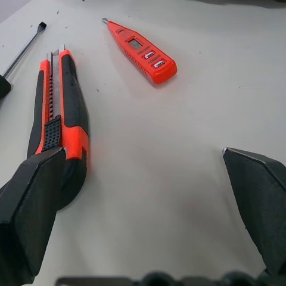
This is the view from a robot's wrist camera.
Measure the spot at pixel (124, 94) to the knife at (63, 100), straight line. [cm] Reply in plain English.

They're about 3.8cm apart.

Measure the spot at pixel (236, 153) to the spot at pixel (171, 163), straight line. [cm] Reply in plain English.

They're about 3.3cm apart.

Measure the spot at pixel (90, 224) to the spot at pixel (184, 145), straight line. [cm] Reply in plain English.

They're about 5.9cm apart.

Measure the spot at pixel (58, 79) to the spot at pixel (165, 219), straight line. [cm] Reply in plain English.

They're about 12.9cm apart.

